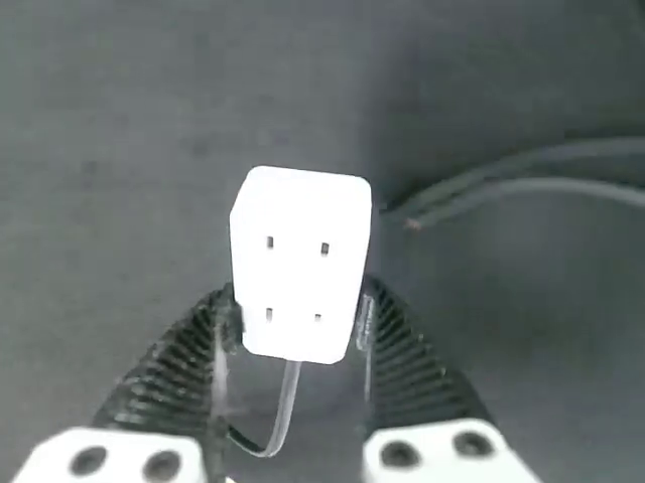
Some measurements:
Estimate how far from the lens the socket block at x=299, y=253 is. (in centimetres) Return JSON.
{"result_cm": 11.1}
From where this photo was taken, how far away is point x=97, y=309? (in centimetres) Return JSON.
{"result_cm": 20.1}
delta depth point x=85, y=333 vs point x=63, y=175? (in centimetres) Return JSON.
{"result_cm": 3.9}
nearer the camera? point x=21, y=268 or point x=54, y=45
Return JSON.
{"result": "point x=54, y=45"}
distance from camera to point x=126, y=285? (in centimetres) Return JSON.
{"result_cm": 19.3}
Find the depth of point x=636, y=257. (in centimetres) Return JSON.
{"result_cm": 17.4}
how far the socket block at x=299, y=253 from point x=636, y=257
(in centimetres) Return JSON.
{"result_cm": 14.0}
